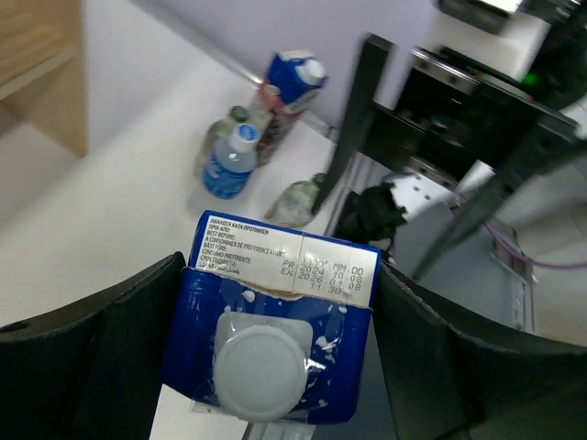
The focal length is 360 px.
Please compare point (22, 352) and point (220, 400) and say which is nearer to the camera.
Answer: point (22, 352)
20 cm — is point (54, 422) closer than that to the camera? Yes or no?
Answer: yes
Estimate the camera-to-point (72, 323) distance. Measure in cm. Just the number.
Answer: 7.8
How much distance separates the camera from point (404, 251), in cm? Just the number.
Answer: 78.9
